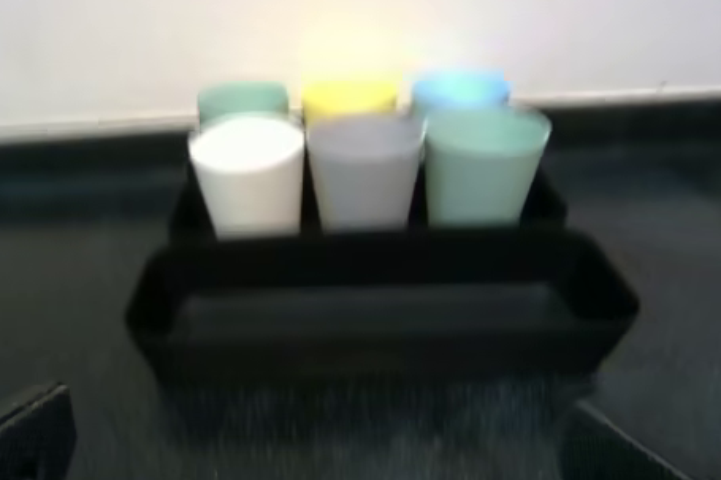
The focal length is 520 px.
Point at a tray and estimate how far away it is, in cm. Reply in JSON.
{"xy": [468, 303], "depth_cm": 32.3}
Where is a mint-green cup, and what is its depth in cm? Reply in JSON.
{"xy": [488, 186], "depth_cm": 31.5}
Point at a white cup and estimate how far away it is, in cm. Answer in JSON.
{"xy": [246, 148], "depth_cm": 35.4}
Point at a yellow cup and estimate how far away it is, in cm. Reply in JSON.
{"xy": [362, 91], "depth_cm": 44.7}
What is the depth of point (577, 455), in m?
0.09
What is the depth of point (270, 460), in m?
0.25
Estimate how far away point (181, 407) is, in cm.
27.7
